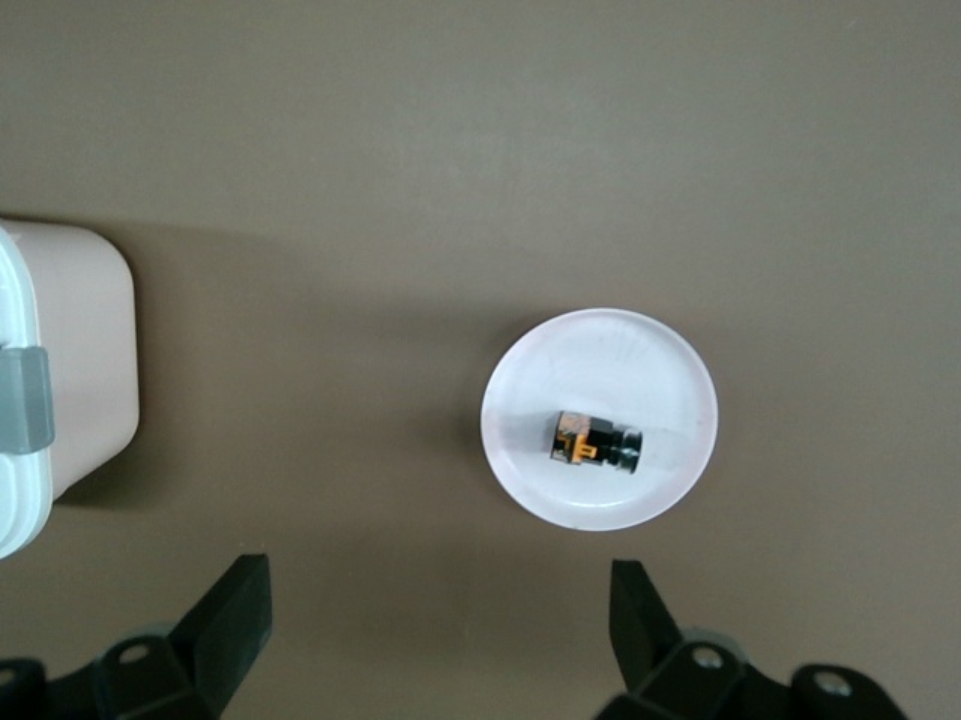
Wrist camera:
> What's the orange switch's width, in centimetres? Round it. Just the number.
3
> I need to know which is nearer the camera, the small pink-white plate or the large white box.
large white box
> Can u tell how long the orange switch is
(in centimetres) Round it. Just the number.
7
